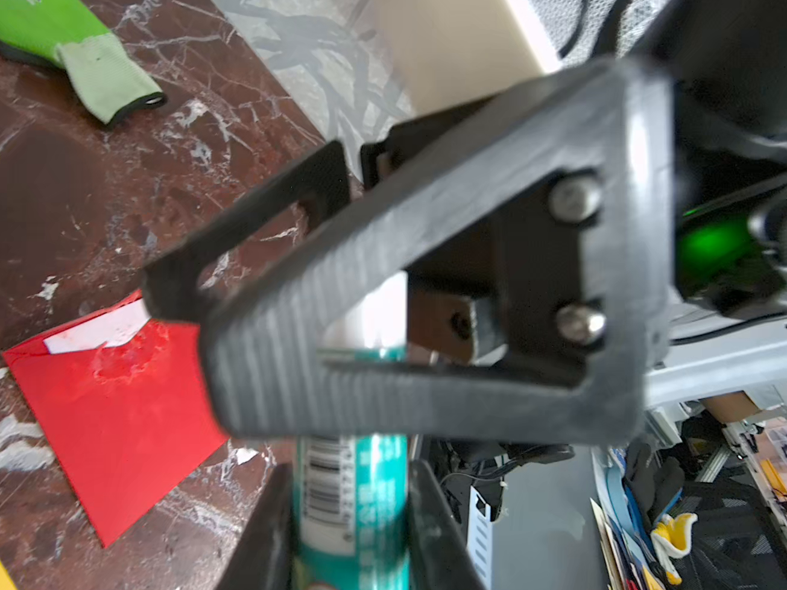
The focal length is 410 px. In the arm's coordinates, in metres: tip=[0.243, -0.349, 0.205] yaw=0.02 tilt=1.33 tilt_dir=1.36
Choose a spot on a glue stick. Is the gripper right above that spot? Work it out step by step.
Glue stick: pixel (354, 496)
Spot straight below the gripper: (352, 483)
Offset right in the picture ≈ -0.020 m
Offset up in the picture ≈ -0.011 m
Picture right, in the arm's axes = (cos(yaw), sin(yaw)) = (cos(0.02), sin(0.02)) = (1.000, 0.020)
Picture up, in the arm's axes = (-sin(yaw), cos(yaw)) = (-0.020, 1.000)
Move = offset right × picture right + offset up × picture up = -0.020 × (1.000, 0.020) + (-0.011) × (-0.020, 1.000) = (-0.020, -0.011) m
New position = tip + move = (0.243, -0.349) + (-0.020, -0.011) = (0.223, -0.360) m
Distance to move = √((-0.020)² + (-0.011)²) = 0.023 m
Lined up (within 0.02 m)? 0.023 ≥ 0.02, so no
